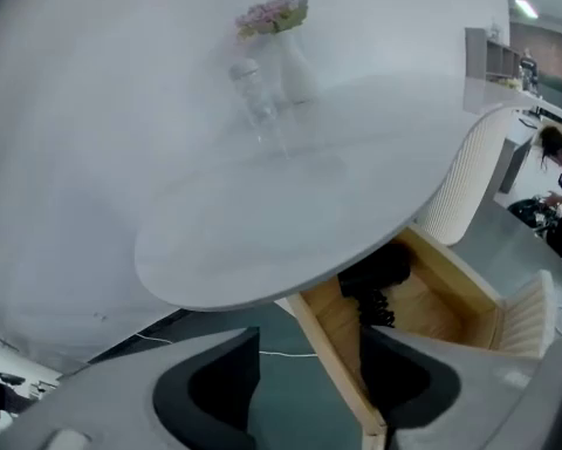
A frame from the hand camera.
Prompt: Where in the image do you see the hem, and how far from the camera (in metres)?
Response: can't see any hem

